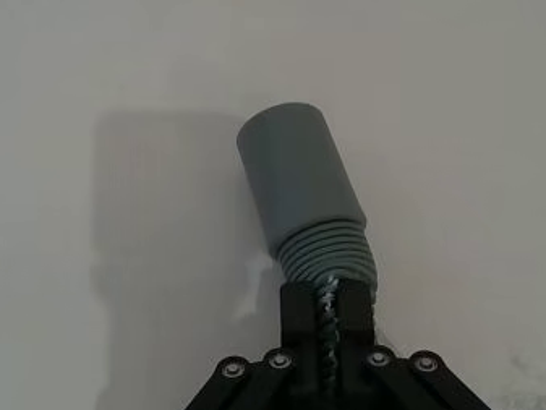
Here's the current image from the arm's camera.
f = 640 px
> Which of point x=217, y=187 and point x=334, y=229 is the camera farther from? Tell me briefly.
Point x=217, y=187, it's more distant.
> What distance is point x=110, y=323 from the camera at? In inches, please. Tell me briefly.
I'd estimate 7.5 in.
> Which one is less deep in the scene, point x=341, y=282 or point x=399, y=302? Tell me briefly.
It's point x=341, y=282.
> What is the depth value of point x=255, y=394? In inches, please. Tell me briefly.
It's roughly 5.6 in from the lens.
